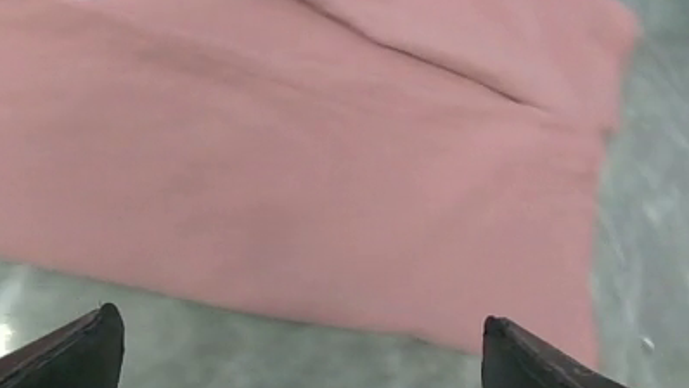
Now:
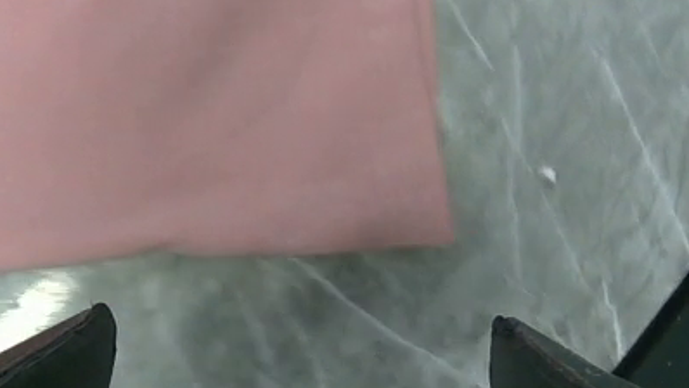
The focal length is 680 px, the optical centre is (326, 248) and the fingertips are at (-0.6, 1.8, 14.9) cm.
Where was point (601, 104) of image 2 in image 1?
[685, 304]
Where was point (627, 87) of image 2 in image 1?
out of view
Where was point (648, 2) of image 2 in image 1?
out of view
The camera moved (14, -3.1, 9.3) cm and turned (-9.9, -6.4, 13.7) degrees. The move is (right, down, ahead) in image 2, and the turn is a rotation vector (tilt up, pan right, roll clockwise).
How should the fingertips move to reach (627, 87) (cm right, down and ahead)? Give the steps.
In image 1: out of view, so can't triangulate
Estimated depth ≈ 28.4 cm
Right of the camera = (x - centre x) * depth / focal length = (627 - 326) * 28.4 / 680 = 12.6 cm
Down from the camera = (y - centre y) * depth / focal length = (87 - 248) * 28.4 / 680 = -6.7 cm
From the fingertips = (right, down, depth) - fingertips = (12.6, -6.7, 28.4) - (-0.6, 1.8, 14.9) = (13.2, -8.5, 13.5) cm
If I closed now, would that point be between the fingertips? no
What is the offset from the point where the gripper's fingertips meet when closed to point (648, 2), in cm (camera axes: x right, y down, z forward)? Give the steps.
In image 1: out of view, so can't triangulate
Estimated depth ≈ 28.9 cm
Right of the camera ≈ 13.8 cm
Down from the camera ≈ -10.6 cm
From the fingertips = (right, down, depth) - fingertips = (13.8, -10.6, 28.9) - (-0.6, 1.8, 14.9) = (14.4, -12.4, 14.0) cm
If I closed now, would that point be between the fingertips? no
